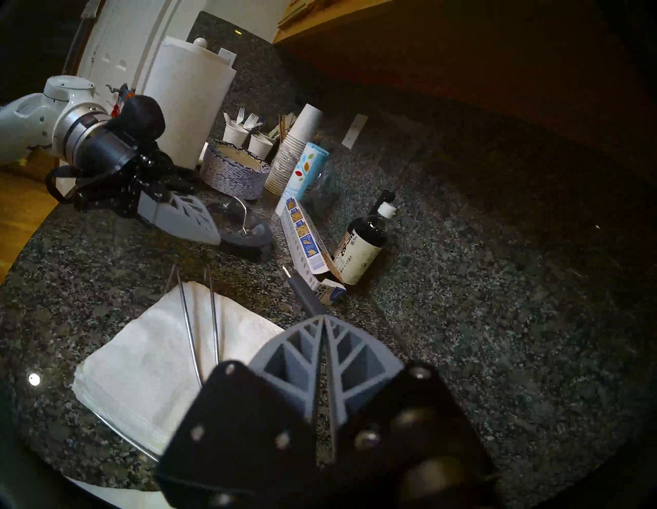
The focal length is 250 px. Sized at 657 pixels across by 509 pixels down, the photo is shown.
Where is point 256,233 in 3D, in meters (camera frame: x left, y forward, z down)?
(0.136, 0.498, -0.039)

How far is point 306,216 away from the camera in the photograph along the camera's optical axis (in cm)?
59.6

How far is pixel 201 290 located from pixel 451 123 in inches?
21.80

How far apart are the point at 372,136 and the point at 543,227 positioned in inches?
20.31

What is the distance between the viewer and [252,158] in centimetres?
72.0

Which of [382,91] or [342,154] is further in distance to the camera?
[342,154]

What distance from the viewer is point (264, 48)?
2.903 feet

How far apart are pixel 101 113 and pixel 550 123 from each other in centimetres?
59.3

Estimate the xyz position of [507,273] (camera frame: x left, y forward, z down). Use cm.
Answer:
(-27.8, 35.0, 3.2)

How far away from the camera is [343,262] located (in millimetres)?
504

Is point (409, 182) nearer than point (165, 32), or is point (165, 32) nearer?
point (409, 182)

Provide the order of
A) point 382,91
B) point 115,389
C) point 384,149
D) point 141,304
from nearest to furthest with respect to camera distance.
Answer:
point 115,389 < point 141,304 < point 384,149 < point 382,91

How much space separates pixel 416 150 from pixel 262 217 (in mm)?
409

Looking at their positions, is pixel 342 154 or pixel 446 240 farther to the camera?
pixel 342 154

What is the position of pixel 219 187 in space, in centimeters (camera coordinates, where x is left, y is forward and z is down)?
(26.6, 61.7, -16.5)

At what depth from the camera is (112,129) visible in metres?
0.21

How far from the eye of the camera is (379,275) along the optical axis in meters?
0.57

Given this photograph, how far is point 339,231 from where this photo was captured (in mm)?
737

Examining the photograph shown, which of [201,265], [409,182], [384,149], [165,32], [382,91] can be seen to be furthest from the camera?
[165,32]

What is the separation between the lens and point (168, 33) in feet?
2.65

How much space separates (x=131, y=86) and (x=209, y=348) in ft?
4.49

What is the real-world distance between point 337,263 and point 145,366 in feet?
1.24

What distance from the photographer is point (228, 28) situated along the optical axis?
79.9cm
